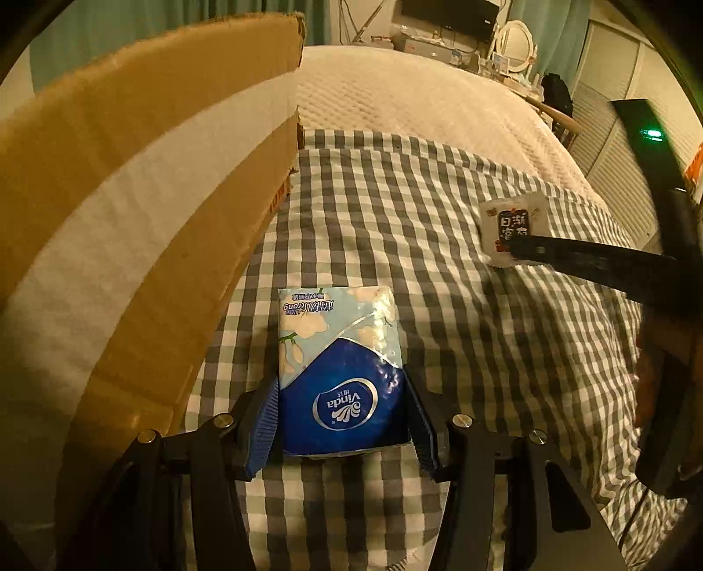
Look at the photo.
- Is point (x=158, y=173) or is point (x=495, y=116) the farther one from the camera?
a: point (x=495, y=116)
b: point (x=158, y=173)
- a
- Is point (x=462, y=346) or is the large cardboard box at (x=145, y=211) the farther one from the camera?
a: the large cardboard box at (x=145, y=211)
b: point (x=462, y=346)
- b
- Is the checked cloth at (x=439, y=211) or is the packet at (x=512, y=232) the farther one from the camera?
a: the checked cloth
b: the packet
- a
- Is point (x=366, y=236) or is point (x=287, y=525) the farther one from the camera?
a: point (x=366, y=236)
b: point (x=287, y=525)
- a
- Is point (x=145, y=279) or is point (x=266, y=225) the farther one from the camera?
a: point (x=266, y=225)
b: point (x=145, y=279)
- a
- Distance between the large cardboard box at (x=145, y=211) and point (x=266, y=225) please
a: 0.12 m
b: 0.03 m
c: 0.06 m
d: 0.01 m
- a
